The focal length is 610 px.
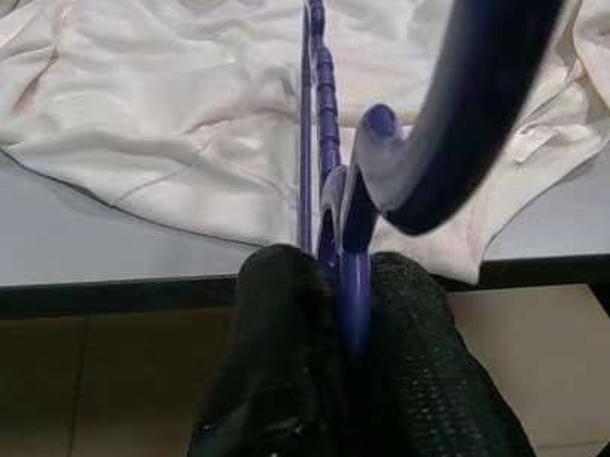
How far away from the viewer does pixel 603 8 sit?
1.039 ft

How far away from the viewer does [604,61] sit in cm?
30.6

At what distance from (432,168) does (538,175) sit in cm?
22.2

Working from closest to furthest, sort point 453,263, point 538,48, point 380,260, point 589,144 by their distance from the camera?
point 538,48, point 380,260, point 453,263, point 589,144

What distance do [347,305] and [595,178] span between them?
229mm

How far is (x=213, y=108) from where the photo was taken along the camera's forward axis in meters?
0.252

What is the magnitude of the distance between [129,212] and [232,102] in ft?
0.230

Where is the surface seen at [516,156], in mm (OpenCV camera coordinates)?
(90, -31, 260)

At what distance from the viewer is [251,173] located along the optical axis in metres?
0.228

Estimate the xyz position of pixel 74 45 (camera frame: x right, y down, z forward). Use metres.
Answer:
(-0.108, -0.085, 0.273)

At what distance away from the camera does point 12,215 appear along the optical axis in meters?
0.214

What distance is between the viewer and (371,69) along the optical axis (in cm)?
29.9

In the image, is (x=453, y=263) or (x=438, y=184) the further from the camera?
(x=453, y=263)

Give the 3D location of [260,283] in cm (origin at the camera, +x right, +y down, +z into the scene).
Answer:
(-0.6, 0.7, 7.6)

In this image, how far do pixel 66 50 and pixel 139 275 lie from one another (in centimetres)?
13.1

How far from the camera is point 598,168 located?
271 millimetres

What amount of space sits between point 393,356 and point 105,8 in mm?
288

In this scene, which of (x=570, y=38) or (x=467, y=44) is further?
(x=570, y=38)

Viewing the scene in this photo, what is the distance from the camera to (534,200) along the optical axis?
25.1 centimetres

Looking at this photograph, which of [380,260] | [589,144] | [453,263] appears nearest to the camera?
[380,260]

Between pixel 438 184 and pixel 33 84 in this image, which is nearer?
pixel 438 184

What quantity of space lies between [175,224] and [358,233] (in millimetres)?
148

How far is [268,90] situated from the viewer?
10.39 inches
